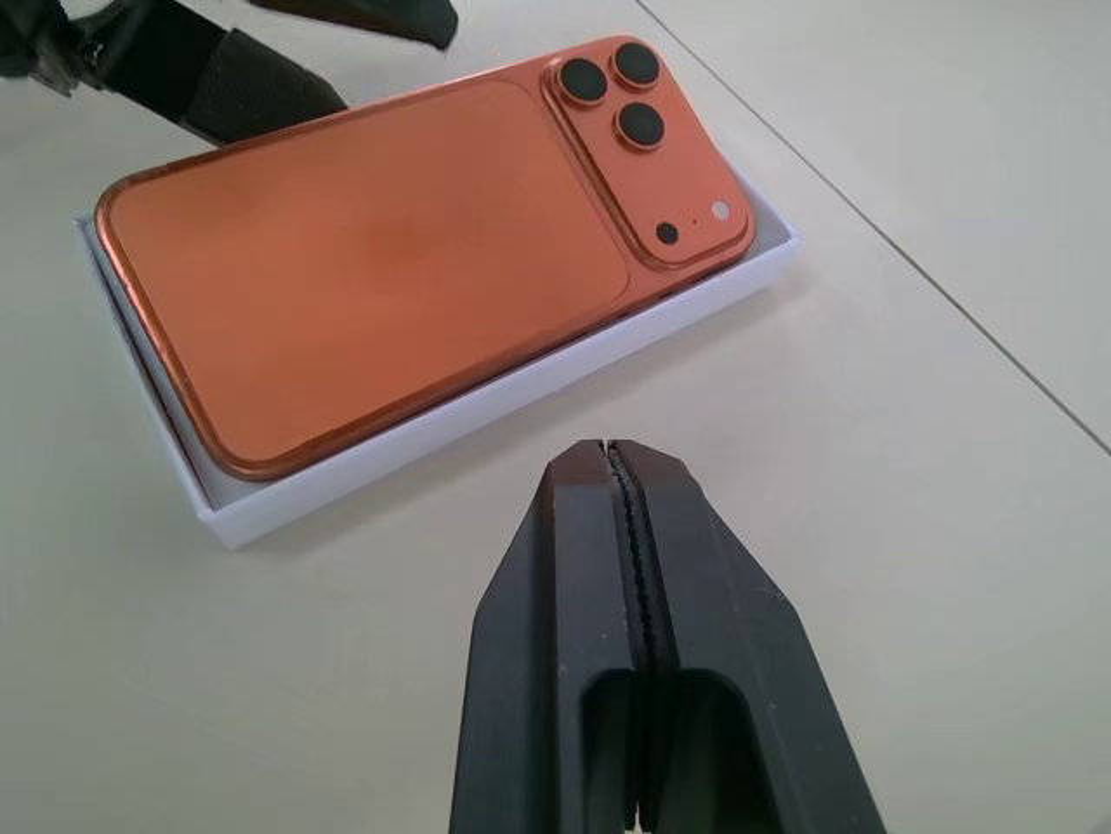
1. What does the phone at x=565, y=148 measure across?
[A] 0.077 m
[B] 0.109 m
[A] 0.077 m
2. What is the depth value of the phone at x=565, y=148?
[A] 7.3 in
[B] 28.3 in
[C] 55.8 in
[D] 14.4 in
[A] 7.3 in
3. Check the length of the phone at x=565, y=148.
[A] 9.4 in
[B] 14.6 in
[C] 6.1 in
[C] 6.1 in
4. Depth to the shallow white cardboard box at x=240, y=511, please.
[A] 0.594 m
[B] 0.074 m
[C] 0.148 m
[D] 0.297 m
[C] 0.148 m
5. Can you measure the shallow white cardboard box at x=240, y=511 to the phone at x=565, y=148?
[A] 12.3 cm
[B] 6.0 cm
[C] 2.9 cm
[A] 12.3 cm
